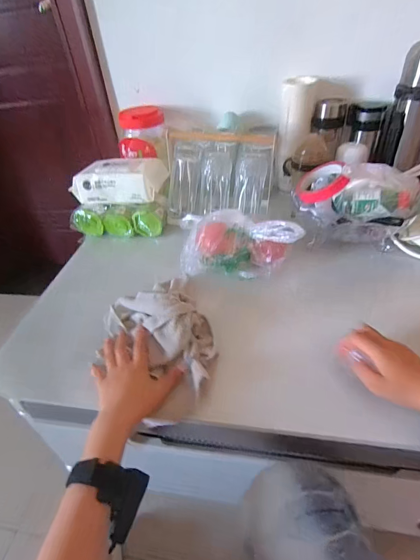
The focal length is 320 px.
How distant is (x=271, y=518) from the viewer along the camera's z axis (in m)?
0.310

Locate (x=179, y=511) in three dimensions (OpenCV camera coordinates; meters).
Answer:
(-0.074, 0.560, 0.761)

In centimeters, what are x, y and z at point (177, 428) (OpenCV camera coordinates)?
(-5.1, 23.4, 49.9)

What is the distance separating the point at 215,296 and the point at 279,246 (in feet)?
0.488

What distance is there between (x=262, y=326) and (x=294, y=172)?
394mm

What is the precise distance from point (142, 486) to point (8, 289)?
1.511 metres

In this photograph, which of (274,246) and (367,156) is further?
(367,156)

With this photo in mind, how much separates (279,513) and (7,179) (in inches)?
62.38

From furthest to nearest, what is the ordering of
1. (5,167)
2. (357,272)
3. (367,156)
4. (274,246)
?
1. (5,167)
2. (367,156)
3. (357,272)
4. (274,246)

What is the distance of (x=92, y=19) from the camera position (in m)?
0.731

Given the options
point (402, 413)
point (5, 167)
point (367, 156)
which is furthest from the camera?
point (5, 167)

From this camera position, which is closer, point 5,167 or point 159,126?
point 159,126

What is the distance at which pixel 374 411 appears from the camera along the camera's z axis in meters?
0.514

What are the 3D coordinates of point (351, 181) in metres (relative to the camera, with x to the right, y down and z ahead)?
(0.247, -0.171, 0.582)

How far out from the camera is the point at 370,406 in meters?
0.522

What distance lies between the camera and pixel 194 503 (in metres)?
0.768

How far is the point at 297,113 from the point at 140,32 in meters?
0.416

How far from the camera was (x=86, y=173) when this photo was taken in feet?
2.415

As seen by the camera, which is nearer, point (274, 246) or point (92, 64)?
point (274, 246)

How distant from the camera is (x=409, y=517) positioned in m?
0.552

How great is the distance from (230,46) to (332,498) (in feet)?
3.270

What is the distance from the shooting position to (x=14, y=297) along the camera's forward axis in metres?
1.594

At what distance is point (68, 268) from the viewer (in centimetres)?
67.4
